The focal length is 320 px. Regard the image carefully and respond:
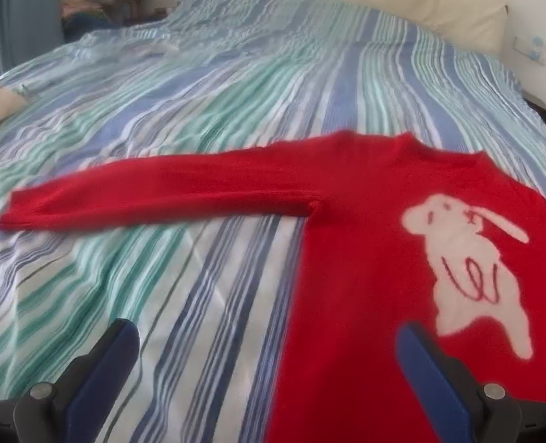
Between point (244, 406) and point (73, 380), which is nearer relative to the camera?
point (73, 380)

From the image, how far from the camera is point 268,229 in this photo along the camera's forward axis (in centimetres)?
27.9

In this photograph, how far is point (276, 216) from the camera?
11.49 inches

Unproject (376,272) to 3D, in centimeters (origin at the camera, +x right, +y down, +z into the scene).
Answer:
(8.4, 4.1, 25.1)

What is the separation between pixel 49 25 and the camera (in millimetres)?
1223

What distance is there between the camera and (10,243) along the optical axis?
0.223m

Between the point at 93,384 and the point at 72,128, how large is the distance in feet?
1.481

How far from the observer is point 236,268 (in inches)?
9.55

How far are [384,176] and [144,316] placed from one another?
0.296 m

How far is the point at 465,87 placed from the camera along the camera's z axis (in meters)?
0.922

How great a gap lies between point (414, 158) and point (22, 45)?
1.867m

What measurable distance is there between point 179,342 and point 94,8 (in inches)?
83.71

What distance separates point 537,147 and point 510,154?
0.676 feet

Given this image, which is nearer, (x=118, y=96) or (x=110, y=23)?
(x=118, y=96)

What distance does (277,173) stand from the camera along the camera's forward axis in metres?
0.340

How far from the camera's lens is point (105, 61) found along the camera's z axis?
709 mm

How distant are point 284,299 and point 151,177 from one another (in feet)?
0.590

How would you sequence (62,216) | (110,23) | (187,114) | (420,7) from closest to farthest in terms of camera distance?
(62,216) < (187,114) < (420,7) < (110,23)

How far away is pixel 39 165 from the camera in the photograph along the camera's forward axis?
324mm

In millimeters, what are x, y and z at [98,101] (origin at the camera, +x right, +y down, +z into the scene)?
(-303, -211, 474)

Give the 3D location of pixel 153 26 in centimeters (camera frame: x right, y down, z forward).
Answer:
(-51.7, -86.3, 115.4)

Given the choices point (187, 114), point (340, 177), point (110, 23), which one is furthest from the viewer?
point (110, 23)

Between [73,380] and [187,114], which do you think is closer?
[73,380]
